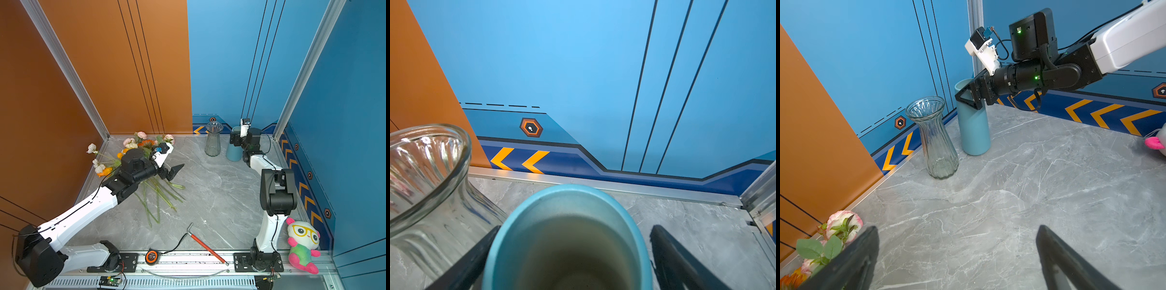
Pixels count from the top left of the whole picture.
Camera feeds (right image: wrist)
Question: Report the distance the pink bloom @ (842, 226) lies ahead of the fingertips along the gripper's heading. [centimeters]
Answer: 21.1

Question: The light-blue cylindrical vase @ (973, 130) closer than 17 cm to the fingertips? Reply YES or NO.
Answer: NO.

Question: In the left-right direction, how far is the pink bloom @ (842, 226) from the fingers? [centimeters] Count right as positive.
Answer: -27.9

